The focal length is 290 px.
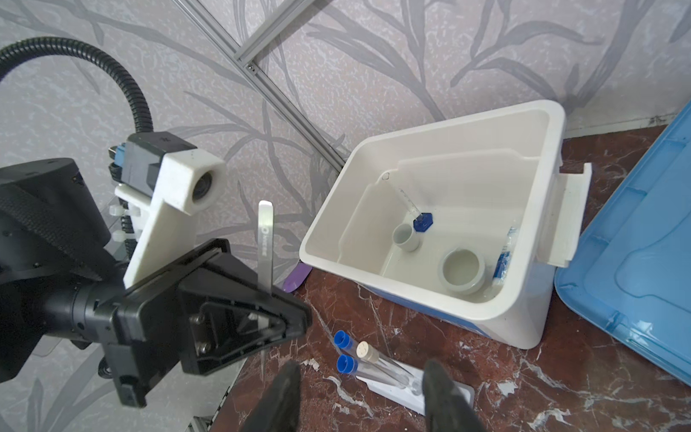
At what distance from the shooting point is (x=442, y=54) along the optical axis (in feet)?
1.585

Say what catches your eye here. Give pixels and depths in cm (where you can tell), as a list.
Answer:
- blue-labelled vial (504, 261)
- metal tweezers (264, 239): 18.7 cm
- blue-based clear vessel (421, 221)
- white rack (408, 398): 35.5 cm

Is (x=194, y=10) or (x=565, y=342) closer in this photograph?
(x=565, y=342)

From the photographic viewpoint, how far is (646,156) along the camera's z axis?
13.58 inches

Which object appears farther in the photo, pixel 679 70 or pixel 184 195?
pixel 679 70

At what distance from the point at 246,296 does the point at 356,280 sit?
17.3 centimetres

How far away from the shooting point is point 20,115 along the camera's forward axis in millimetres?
520

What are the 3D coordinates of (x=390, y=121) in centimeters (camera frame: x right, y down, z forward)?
(10.9, -21.2, 68.1)

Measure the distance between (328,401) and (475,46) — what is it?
23.33 inches

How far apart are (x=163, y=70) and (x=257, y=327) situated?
669 mm

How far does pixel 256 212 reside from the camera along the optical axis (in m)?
0.790

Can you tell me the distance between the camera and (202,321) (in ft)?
0.622

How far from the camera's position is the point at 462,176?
446 mm

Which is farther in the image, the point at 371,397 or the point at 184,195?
the point at 371,397

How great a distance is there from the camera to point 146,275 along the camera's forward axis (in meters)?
0.191

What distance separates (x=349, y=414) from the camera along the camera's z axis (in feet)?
1.478

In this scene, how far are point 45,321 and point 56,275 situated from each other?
3.0 centimetres

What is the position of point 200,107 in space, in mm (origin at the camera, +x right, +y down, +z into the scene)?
(-342, -242, 695)
